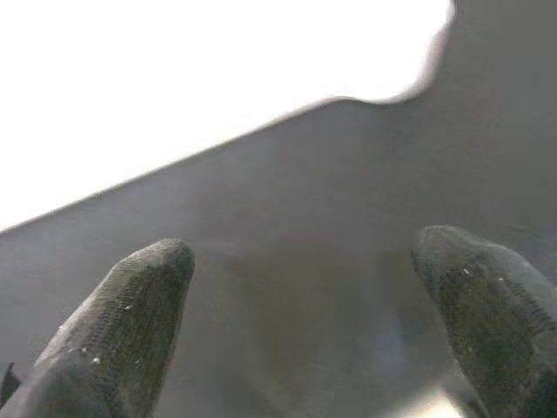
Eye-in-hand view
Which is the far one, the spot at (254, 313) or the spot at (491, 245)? I'd go with the spot at (254, 313).
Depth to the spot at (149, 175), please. That's 139 millimetres.
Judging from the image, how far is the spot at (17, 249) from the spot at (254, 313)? Looks like 95 millimetres.
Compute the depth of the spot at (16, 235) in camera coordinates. Its depth is about 135 millimetres.
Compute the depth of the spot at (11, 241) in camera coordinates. It's 135 millimetres away.
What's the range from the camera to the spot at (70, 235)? I'd say 132 millimetres.
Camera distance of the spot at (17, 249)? The depth is 133 millimetres.
